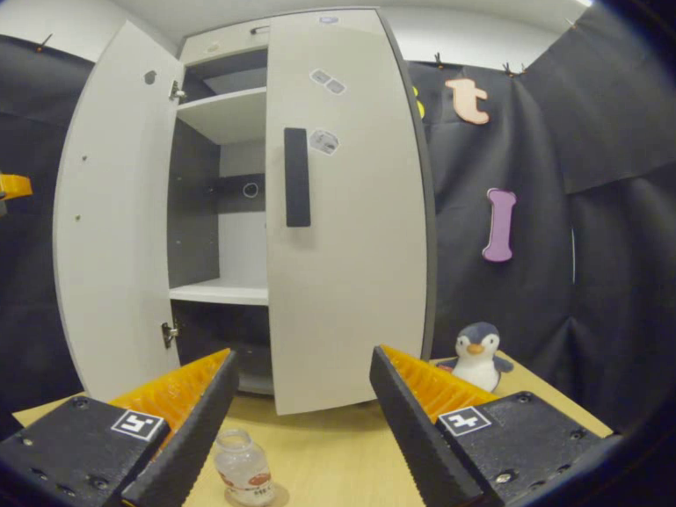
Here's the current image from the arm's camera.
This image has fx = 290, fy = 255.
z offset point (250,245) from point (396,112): 12.0 in
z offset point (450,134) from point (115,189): 24.4 in
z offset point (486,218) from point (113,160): 24.8 in
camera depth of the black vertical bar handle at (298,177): 15.1 in
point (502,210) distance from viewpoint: 36.3 in
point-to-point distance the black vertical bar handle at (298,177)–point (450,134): 33.3 in
